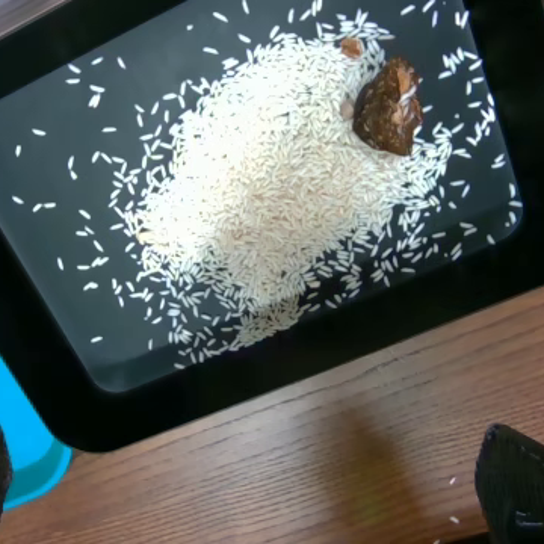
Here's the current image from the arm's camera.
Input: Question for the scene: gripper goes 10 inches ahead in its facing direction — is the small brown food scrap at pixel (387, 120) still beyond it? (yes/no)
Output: No
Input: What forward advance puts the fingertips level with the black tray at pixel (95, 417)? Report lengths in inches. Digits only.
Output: 5.3
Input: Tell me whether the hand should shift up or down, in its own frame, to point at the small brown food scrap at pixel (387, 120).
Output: up
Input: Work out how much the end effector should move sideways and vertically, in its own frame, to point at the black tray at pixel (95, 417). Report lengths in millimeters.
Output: left 79 and down 112
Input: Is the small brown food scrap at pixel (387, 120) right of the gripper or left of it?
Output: right
